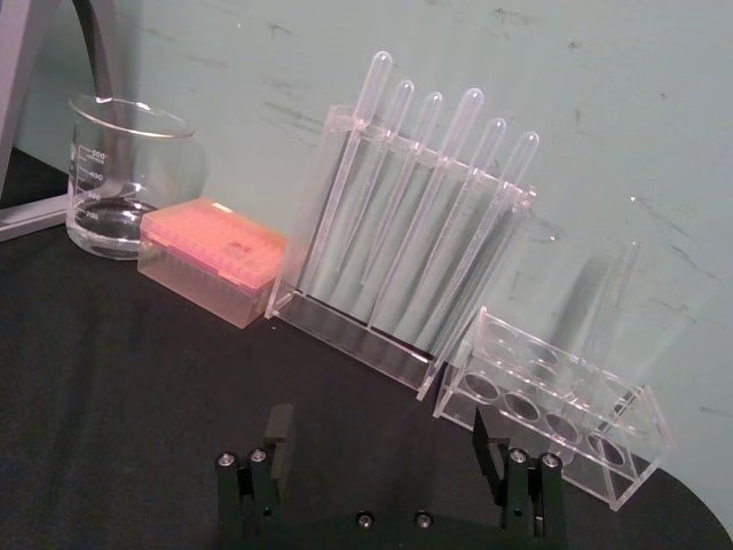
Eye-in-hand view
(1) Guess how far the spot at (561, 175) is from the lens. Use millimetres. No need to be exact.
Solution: Somewhere near 347 millimeters.
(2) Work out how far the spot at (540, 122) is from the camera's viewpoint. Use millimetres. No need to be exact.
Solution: 338 millimeters or so.
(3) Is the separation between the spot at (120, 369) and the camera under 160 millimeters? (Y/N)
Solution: N
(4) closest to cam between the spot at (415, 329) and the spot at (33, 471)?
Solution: The spot at (33, 471) is nearer the lens.
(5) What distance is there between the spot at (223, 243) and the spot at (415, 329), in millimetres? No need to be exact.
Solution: Looks like 190 millimeters.
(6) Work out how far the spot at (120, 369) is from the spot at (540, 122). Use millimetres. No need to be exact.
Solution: It's about 343 millimeters.
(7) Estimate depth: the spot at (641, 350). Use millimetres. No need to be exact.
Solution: Depth: 376 millimeters.
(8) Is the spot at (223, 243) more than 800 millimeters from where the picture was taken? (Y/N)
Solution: N
